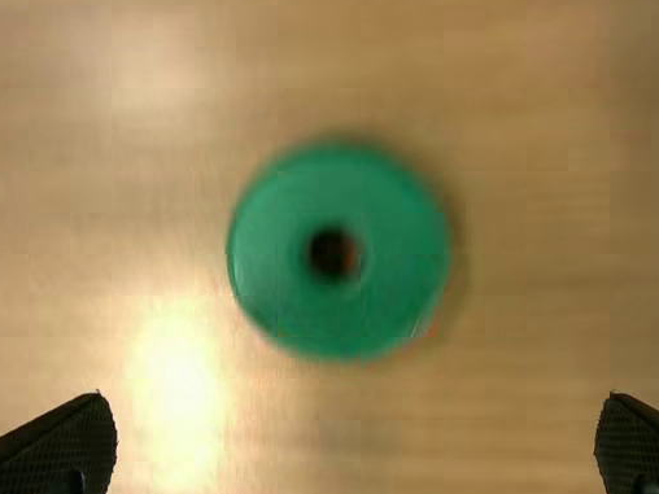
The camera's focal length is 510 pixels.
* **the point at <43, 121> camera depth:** 15.4 centimetres
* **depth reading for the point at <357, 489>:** 14.9 centimetres
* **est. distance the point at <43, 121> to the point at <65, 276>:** 4.7 centimetres
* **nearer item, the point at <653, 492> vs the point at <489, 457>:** The point at <653, 492>
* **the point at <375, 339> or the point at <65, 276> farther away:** The point at <65, 276>
